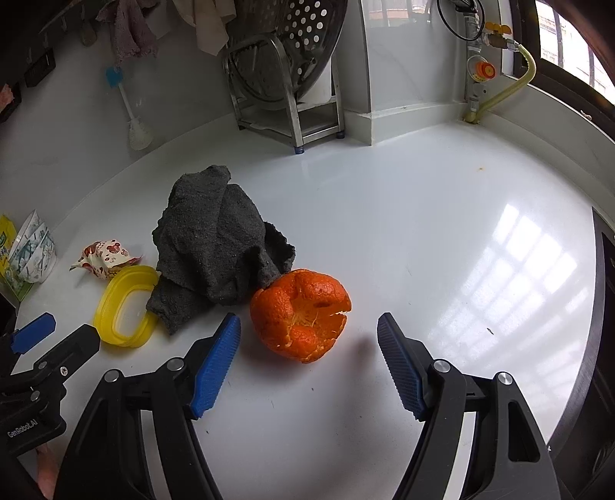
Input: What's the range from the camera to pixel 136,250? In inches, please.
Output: 8.2
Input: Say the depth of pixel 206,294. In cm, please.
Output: 12.3
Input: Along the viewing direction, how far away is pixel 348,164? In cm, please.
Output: 24.6
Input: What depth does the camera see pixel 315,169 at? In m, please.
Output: 0.246
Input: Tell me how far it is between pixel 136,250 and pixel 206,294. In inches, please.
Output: 6.3
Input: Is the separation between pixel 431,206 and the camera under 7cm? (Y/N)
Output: N.
